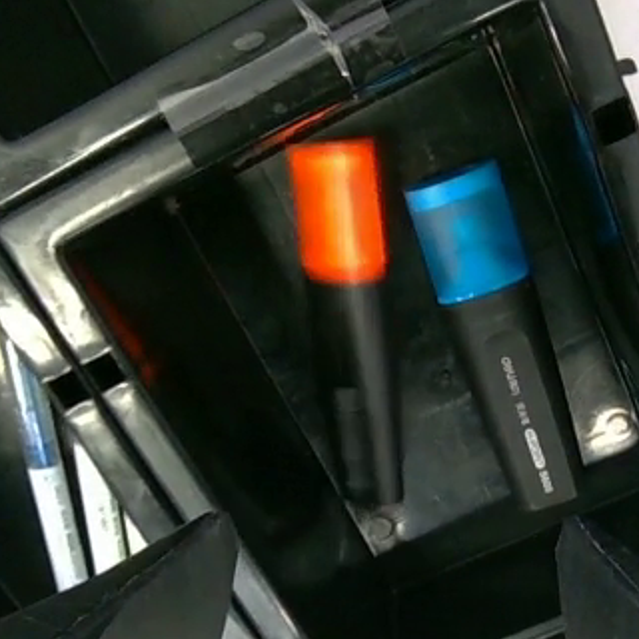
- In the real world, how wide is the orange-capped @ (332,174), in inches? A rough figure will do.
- 1 in
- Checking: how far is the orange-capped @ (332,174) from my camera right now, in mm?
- 203 mm
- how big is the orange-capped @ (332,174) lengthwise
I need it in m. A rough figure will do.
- 0.04 m
